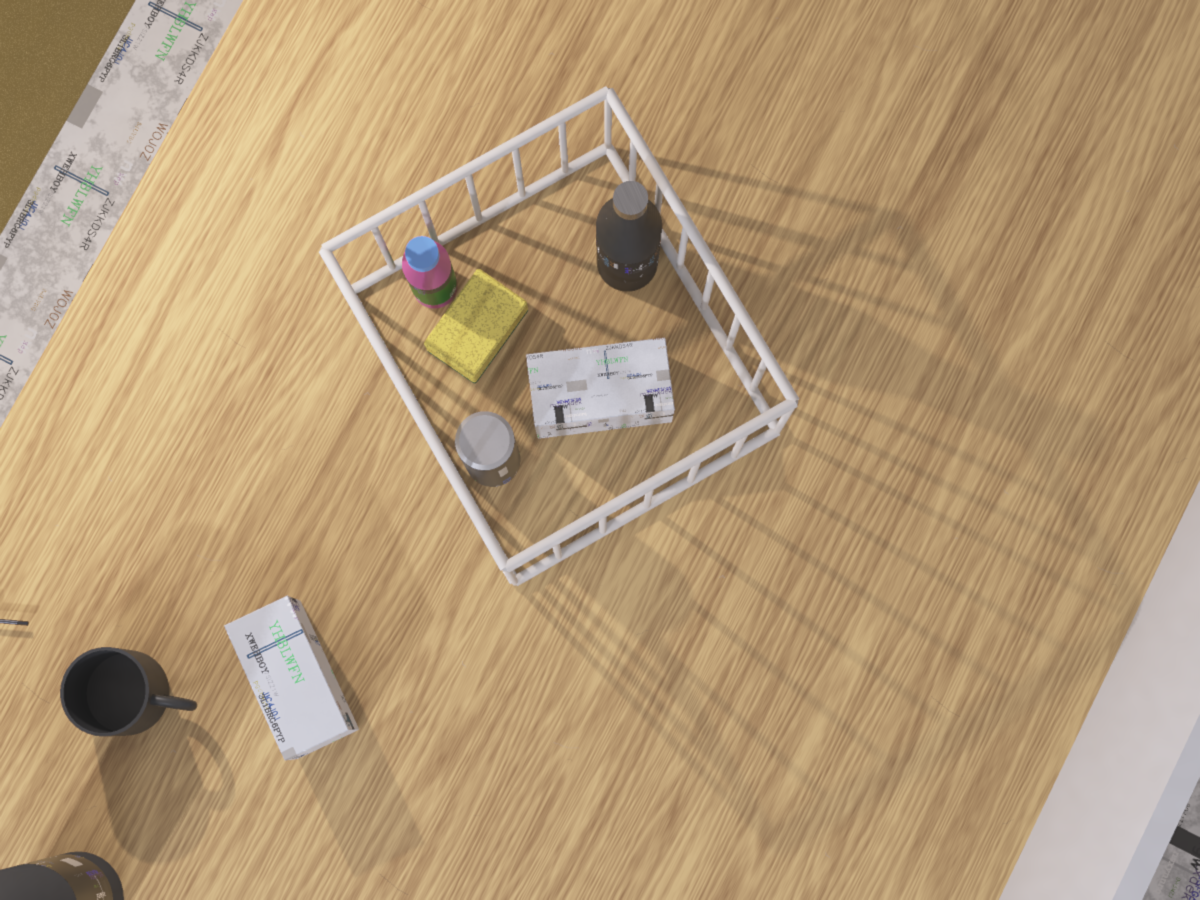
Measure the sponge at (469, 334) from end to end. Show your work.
Real span ≈ 9.2 cm
Opposite edges: (448, 365), (504, 287)
Span in the image = sqrt((504 - 448)^2 + (365 - 287)^2) = 96 px
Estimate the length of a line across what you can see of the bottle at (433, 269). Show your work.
Real span ≈ 4.3 cm
Opposite edges: (407, 281), (450, 262)
Span in the image = sqrt((450 - 407)^2 + (281 - 262)^2) = 47 px
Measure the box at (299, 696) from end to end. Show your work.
Real span ≈ 13.7 cm
Opposite edges: (260, 609), (322, 746)
Span in the image = sqrt((322 - 260)^2 + (746 - 609)^2) = 150 px
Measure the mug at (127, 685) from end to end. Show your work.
Real span ≈ 9.5 cm
Opposite edges: (64, 712), (163, 671)
Span in the image = sqrt((163 - 64)^2 + (712 - 671)^2) = 107 px
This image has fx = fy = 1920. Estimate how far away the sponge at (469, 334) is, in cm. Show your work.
Depth = focal length * real span / span in the image = 1920 * 9.2 / 96 = 184.0 cm
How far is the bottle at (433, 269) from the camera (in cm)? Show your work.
Depth = focal length * real span / span in the image = 1920 * 4.3 / 47 = 175.7 cm
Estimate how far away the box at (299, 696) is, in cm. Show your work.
Depth = focal length * real span / span in the image = 1920 * 13.7 / 150 = 175.4 cm
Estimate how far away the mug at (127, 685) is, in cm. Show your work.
Depth = focal length * real span / span in the image = 1920 * 9.5 / 107 = 170.5 cm
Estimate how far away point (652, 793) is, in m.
1.80
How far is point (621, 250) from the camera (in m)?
1.72
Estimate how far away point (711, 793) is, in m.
1.80
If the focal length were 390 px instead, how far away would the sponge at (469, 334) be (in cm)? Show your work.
Depth = focal length * real span / span in the image = 390 * 9.2 / 96 = 37.4 cm
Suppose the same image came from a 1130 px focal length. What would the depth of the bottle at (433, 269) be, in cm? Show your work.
Depth = focal length * real span / span in the image = 1130 * 4.3 / 47 = 103.4 cm
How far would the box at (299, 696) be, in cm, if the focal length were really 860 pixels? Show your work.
Depth = focal length * real span / span in the image = 860 * 13.7 / 150 = 78.5 cm
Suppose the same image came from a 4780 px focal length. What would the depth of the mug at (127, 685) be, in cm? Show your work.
Depth = focal length * real span / span in the image = 4780 * 9.5 / 107 = 424.4 cm
